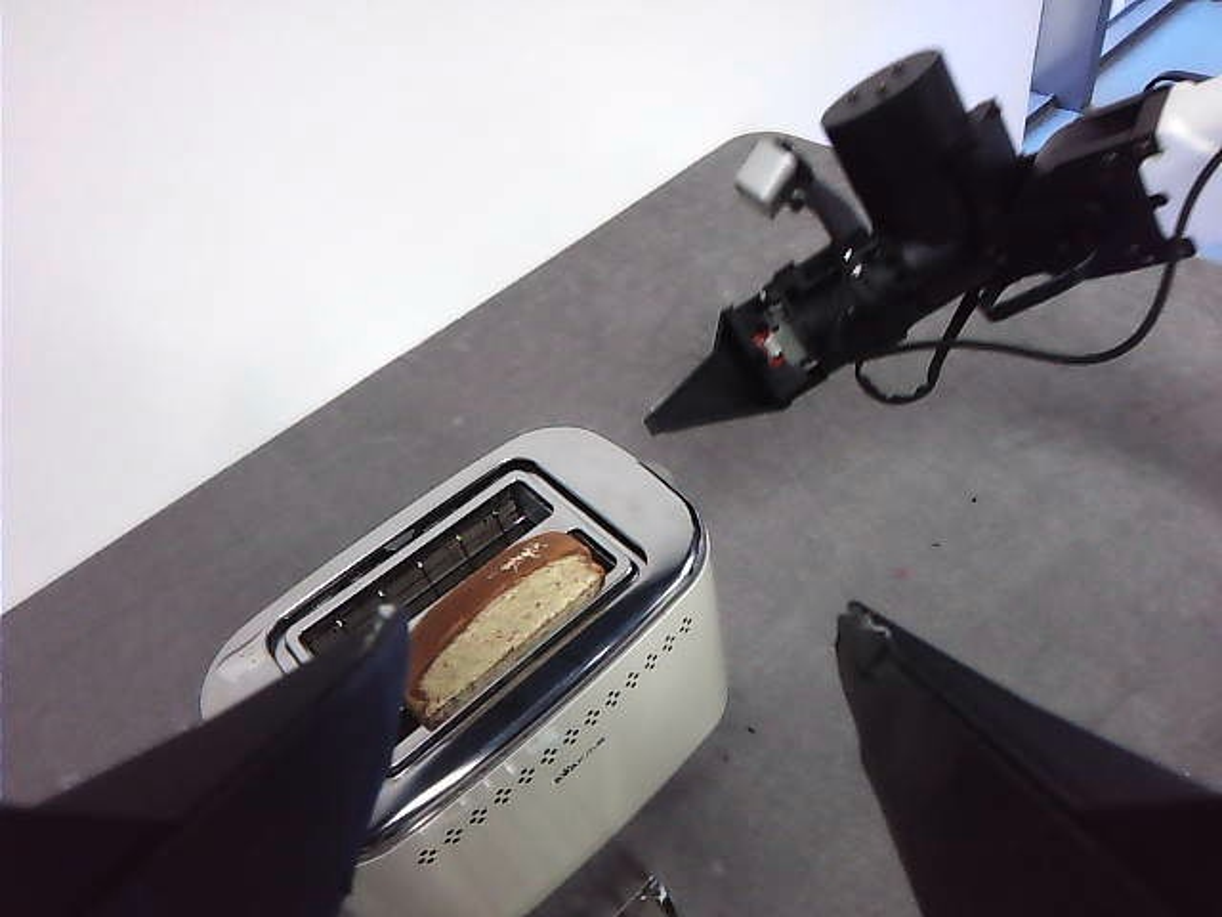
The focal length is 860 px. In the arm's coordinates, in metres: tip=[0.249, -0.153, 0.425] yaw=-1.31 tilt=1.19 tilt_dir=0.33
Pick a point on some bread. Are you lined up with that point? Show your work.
Bread: at (501, 616)
Where the gripper would land if lowered straight down: below the picture
Gap right in the picture ≈ -0.092 m
Gap up in the picture ≈ 0.158 m
Picture right, in the arm's axes = (cos(yaw), sin(yaw)) = (cos(-1.31), sin(-1.31)) = (0.258, -0.966)
Picture up, in the arm's axes = (-sin(yaw), cos(yaw)) = (0.966, 0.258)
Move = gap right × picture right + gap up × picture up = -0.092 × (0.258, -0.966) + 0.158 × (0.966, 0.258) = (0.129, 0.130) m
Target = tip + move = (0.249, -0.153) + (0.129, 0.130) = (0.378, -0.023) m
Distance to move = √(0.129² + 0.130²) = 0.183 m
Lined up (within 0.02 m)? 0.183 ≥ 0.02, so no
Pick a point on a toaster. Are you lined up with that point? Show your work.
Toaster: at (575, 705)
Where the gripper would land if lowered straight down: below the picture
Gap right in the picture ≈ -0.067 m
Gap up in the picture ≈ 0.139 m
Picture right, in the arm's axes = (cos(yaw), sin(yaw)) = (cos(-1.31), sin(-1.31)) = (0.258, -0.966)
Picture up, in the arm's axes = (-sin(yaw), cos(yaw)) = (0.966, 0.258)
Move = gap right × picture right + gap up × picture up = -0.067 × (0.258, -0.966) + 0.139 × (0.966, 0.258) = (0.117, 0.101) m
Target = tip + move = (0.249, -0.153) + (0.117, 0.101) = (0.366, -0.052) m
Distance to move = √(0.117² + 0.101²) = 0.155 m
Lined up (within 0.02 m)? 0.155 ≥ 0.02, so no
